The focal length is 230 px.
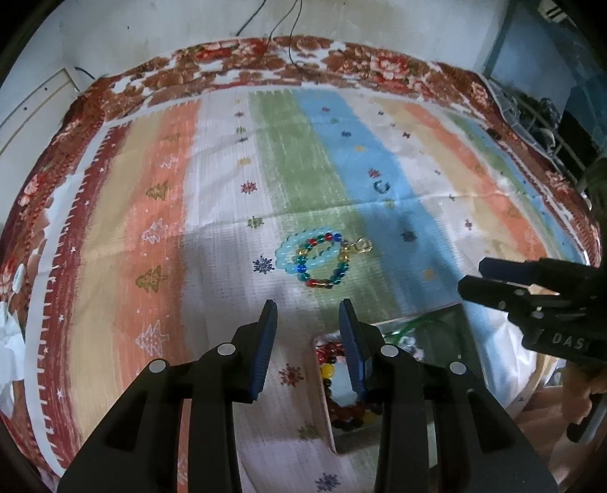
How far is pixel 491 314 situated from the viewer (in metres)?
0.23

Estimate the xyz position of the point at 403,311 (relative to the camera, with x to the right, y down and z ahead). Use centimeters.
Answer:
(10.7, 6.9, 23.9)

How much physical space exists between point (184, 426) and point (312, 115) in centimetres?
53.5

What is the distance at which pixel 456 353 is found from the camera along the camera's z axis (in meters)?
0.17

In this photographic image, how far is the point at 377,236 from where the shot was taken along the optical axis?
0.29 metres

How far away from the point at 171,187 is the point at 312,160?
217 mm

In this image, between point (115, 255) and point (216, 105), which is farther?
point (216, 105)

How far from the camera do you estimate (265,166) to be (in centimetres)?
32.8

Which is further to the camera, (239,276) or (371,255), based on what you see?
(371,255)

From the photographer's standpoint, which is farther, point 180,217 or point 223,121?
point 223,121

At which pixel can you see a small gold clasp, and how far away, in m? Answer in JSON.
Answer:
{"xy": [362, 245], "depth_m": 0.276}

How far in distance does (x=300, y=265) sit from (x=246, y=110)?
14.49 inches

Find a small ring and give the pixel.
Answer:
(381,186)

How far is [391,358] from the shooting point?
0.241ft

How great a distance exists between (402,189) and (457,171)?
0.19 m

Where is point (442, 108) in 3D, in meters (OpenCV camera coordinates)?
(0.491, -0.516, 0.625)

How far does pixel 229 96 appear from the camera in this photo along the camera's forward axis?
0.45 metres

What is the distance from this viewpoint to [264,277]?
0.24 m

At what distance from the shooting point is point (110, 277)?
8.25 inches
